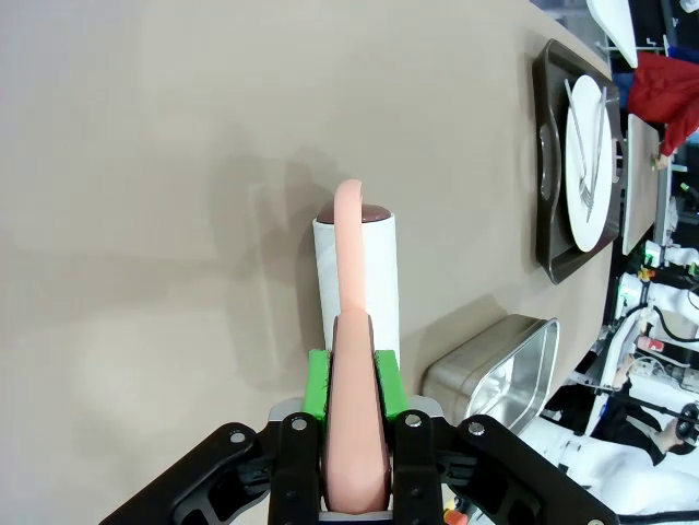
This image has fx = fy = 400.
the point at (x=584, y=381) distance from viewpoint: 1671 millimeters
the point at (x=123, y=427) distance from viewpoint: 171 millimeters
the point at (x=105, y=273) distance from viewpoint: 158 millimeters
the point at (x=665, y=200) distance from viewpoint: 2615 millimeters
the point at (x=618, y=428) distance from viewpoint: 1729 millimeters
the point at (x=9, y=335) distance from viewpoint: 129 millimeters
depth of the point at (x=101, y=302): 158 millimeters
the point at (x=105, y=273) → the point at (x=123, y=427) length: 81 millimeters
